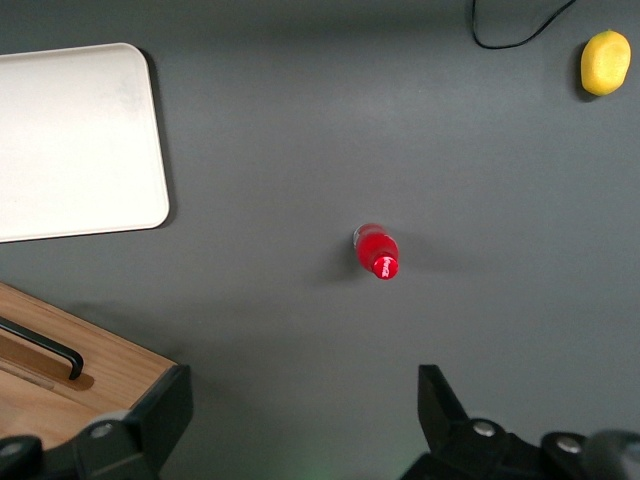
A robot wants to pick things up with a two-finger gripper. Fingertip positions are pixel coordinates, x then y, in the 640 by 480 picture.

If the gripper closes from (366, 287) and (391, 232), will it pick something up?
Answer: Yes

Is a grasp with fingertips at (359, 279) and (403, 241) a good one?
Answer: Yes

